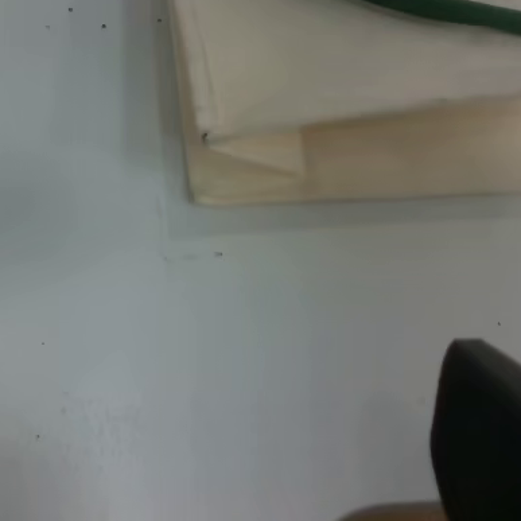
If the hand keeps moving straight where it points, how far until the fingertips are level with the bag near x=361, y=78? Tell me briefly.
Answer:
Around 29.5 cm forward.
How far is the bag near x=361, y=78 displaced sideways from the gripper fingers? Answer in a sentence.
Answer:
My estimate is 10.2 cm to the right.
